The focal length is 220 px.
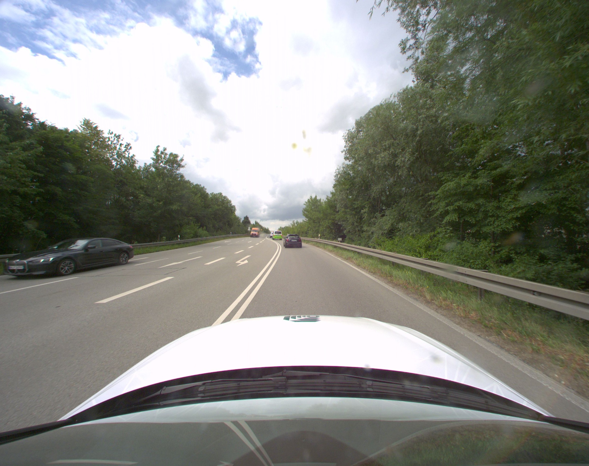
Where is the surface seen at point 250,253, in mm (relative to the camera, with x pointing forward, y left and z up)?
(16869, 3666, -1612)

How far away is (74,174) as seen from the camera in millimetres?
18895

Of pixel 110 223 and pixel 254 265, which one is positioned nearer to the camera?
pixel 254 265

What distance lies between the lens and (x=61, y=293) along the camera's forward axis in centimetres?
589

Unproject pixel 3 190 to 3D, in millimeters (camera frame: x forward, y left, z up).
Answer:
(12447, 16664, 2303)

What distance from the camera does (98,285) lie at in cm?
683

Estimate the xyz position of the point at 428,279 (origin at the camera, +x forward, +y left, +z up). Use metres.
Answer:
(6.11, -3.61, -1.30)

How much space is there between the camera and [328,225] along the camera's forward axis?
88.8 ft

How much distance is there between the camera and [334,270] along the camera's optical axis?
868 centimetres

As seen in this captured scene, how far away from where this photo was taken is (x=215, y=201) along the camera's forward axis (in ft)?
203

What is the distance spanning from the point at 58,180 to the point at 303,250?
19.6 metres

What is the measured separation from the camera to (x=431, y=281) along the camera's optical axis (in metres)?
5.76

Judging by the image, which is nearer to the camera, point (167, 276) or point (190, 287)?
point (190, 287)

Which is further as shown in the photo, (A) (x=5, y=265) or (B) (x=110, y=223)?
(B) (x=110, y=223)

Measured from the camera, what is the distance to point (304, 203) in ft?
139

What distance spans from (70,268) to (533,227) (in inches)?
900

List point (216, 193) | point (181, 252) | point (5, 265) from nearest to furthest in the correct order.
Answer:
point (5, 265) → point (181, 252) → point (216, 193)

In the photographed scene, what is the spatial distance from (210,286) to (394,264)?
6237 millimetres

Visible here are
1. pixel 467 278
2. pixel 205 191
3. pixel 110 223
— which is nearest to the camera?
pixel 467 278

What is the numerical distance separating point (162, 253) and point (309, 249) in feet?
40.3

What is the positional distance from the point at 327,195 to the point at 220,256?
24.0 m

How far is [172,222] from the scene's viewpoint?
25.8 metres

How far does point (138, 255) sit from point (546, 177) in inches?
782
